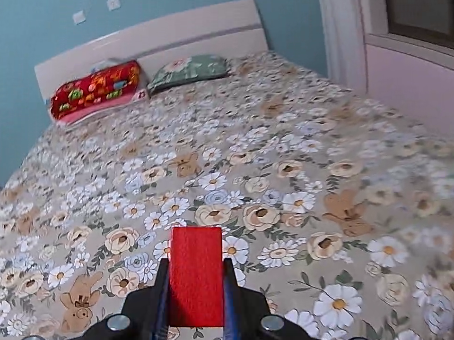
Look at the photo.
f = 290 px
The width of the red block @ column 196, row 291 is 0.02 m.
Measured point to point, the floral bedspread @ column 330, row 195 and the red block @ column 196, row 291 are 0.61 m apart.
